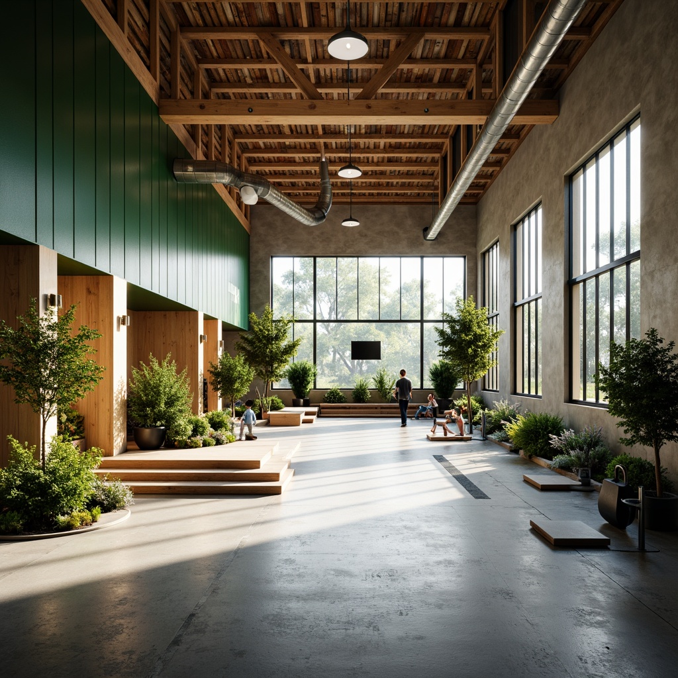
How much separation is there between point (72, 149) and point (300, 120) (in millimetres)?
4954

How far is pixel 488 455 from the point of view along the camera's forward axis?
1171cm

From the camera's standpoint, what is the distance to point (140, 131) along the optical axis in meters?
9.62

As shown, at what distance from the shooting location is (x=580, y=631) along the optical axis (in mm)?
3629

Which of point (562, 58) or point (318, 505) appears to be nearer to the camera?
point (318, 505)

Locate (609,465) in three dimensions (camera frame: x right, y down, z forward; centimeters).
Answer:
(378, 176, 795)

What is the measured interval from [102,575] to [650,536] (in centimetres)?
535

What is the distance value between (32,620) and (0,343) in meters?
3.07

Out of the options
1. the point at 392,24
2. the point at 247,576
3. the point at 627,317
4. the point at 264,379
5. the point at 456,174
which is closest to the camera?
the point at 247,576

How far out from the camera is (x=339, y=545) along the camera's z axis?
18.2ft

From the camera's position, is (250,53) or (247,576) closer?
(247,576)

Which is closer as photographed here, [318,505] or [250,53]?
[318,505]

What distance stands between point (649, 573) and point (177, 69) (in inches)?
435

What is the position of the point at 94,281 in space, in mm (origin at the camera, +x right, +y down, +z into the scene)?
(-3723, -882, 8664)

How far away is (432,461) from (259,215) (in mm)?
14460

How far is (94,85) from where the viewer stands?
779 cm

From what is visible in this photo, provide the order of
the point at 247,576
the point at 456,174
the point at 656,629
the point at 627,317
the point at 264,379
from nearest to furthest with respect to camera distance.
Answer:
the point at 656,629, the point at 247,576, the point at 627,317, the point at 456,174, the point at 264,379

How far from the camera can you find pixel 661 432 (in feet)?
20.6

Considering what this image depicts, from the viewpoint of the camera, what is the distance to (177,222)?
457 inches

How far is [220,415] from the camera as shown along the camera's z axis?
499 inches

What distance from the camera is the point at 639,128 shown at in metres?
8.77

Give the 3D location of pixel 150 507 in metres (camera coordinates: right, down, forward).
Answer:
(-2.36, 2.11, 7.12)

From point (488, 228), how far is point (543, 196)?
6.70m
